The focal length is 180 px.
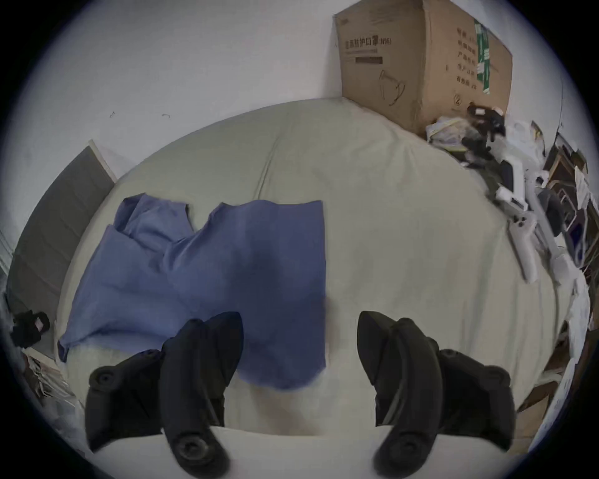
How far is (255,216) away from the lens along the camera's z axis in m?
0.23

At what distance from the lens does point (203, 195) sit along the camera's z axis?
11.42 inches

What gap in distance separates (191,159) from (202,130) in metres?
0.39

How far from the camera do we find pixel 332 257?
18.5 centimetres

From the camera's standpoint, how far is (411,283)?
154 millimetres

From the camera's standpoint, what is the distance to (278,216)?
22.6 cm

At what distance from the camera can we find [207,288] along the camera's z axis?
17.1 cm

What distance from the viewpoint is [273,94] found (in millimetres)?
670

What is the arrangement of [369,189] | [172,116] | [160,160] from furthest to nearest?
1. [172,116]
2. [160,160]
3. [369,189]

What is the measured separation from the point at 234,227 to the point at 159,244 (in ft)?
0.47

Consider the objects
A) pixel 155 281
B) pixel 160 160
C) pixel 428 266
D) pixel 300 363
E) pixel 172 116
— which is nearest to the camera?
pixel 300 363

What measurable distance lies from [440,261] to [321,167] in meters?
0.23

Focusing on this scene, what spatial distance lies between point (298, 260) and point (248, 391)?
14.0 centimetres

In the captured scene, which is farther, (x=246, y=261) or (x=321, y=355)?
(x=246, y=261)

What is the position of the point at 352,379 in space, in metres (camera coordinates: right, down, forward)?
(0.044, 0.115, 0.113)

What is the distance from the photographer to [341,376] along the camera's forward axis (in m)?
0.12

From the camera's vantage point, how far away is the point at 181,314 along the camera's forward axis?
0.500ft

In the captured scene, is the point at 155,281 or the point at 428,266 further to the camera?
the point at 155,281

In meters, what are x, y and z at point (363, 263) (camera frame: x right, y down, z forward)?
(0.067, 0.025, 0.176)

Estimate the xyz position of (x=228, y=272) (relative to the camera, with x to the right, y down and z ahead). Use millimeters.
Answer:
(-78, 36, 183)

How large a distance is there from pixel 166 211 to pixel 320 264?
0.32 m

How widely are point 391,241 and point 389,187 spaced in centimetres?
10.1

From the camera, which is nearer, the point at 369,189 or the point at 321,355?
the point at 321,355
